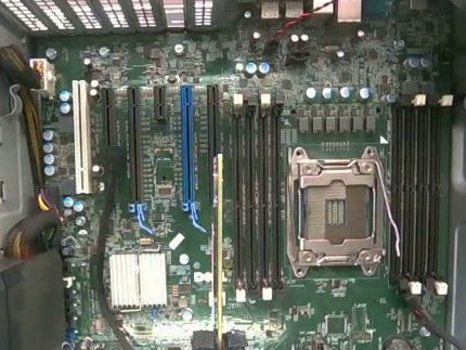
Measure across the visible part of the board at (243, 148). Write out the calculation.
Physical size ≈ 24.7 cm
Opposite edges: (243, 18), (243, 331)
Size in pixels = 331 − 18 = 313 px
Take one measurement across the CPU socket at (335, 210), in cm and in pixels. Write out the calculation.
Physical size ≈ 8.4 cm
Opposite edges: (335, 159), (335, 266)
Size in pixels = 266 − 159 = 107 px
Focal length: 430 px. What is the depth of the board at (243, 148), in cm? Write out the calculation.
Depth = focal length × physical size / size in pixels = 430 × 24.7 / 313 = 33.9 cm
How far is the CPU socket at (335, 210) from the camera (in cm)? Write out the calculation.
Depth = focal length × physical size / size in pixels = 430 × 8.4 / 107 = 33.8 cm
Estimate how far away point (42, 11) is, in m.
0.284
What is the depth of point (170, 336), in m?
0.350
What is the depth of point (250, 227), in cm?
33.9
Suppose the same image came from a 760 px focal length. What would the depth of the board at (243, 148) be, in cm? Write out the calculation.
Depth = focal length × physical size / size in pixels = 760 × 24.7 / 313 = 60.0 cm
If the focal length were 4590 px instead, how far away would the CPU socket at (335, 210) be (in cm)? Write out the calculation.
Depth = focal length × physical size / size in pixels = 4590 × 8.4 / 107 = 360.3 cm
